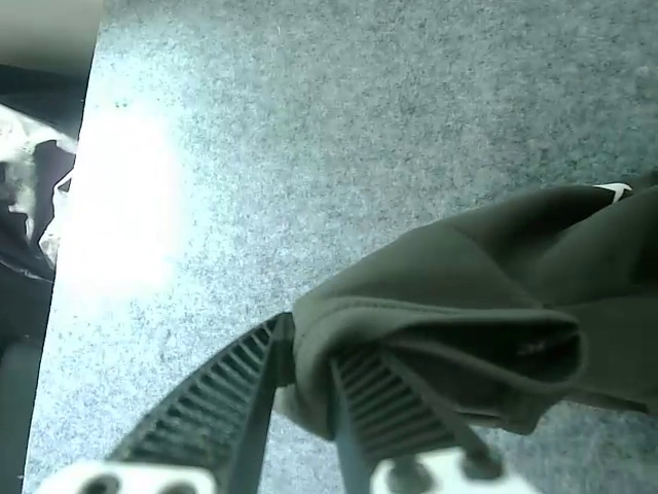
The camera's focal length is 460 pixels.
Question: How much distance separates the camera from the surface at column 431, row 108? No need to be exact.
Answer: 34 cm

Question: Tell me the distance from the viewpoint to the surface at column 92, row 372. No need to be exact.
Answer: 40 cm

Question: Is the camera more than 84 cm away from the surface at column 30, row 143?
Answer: no

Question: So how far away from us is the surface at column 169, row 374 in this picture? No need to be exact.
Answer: 38 cm

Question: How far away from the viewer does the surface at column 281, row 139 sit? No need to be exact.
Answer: 37 cm

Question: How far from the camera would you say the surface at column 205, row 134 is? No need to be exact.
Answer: 40 cm

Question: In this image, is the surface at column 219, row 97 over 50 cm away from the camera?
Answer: no

